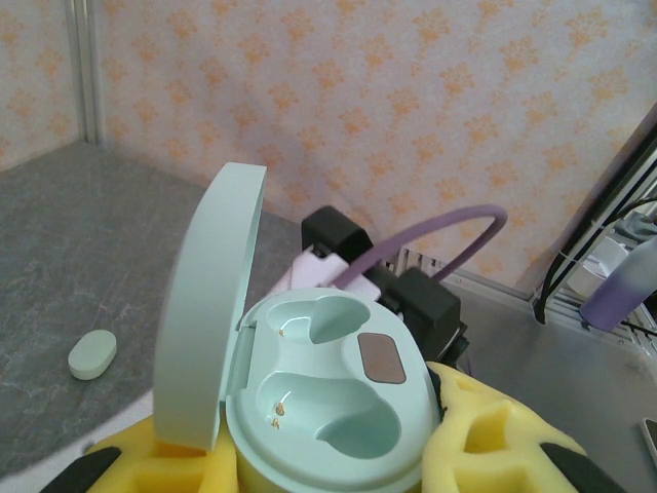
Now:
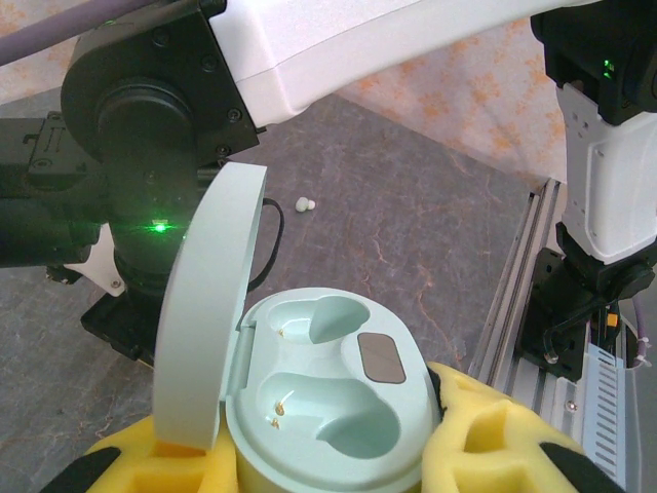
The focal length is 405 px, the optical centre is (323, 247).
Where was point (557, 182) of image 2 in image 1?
[407, 250]
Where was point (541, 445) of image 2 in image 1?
on the gripper
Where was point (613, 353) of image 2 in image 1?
hidden
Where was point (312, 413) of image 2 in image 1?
moved
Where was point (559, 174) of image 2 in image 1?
[407, 243]
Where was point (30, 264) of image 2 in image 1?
moved
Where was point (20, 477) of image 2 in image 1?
out of view
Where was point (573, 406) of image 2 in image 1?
hidden
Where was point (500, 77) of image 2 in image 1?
[347, 170]
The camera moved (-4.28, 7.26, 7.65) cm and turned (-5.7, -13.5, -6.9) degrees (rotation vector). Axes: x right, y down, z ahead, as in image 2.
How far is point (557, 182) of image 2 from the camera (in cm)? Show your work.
Same point in image 1: (407, 250)
Lens distortion: small
Without the rotation = (407, 250) rotated by (5.7, 13.5, 6.9) degrees = (515, 225)
Shift in y = 225 - 182 = 43 px
Pixels from centre = 225 - 247 = -22 px
Depth = (focal length * move down - pixels from centre * move ahead) / shift = (405 * 7.26 - (-22) * 7.65) / 43 = (2940.3 - (-168.3)) / 43 = 3108.6 / 43 = 72.3 cm
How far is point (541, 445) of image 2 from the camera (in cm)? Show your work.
Same point in image 1: it moves with the camera, so can't triangulate
Estimated depth ~ 6.1 cm
